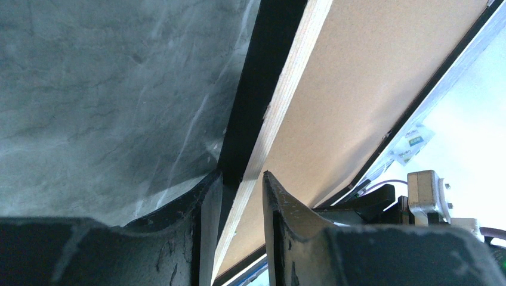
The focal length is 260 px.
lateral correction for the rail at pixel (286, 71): right
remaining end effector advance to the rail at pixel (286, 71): 1.3 centimetres
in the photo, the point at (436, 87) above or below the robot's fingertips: above
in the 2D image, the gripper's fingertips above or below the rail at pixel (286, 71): below
